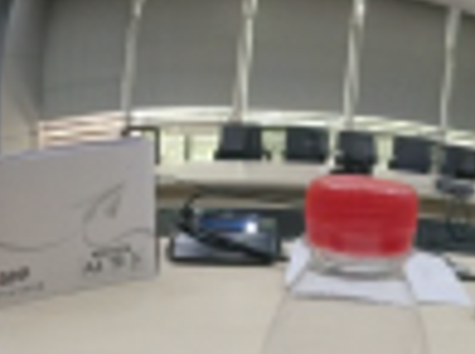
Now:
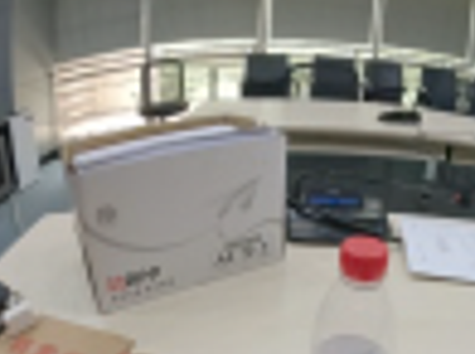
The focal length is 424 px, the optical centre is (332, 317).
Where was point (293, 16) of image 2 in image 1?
[269, 85]
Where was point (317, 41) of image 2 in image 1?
[292, 110]
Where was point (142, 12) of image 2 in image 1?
[125, 75]
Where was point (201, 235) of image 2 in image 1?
[68, 239]
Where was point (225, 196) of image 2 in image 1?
[91, 200]
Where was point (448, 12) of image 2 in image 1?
[421, 78]
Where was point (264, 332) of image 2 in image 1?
[102, 330]
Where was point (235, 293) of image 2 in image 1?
[96, 299]
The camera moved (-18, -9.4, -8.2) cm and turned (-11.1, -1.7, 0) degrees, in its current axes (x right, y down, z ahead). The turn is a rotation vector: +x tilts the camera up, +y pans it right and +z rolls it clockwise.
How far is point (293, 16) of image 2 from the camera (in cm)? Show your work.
Same point in image 1: (269, 85)
Lens distortion: too large to triangulate
Estimated depth ≈ 385.4 cm
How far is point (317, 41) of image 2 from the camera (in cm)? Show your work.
Same point in image 1: (292, 110)
Lens distortion: too large to triangulate
Estimated depth ≈ 408.4 cm
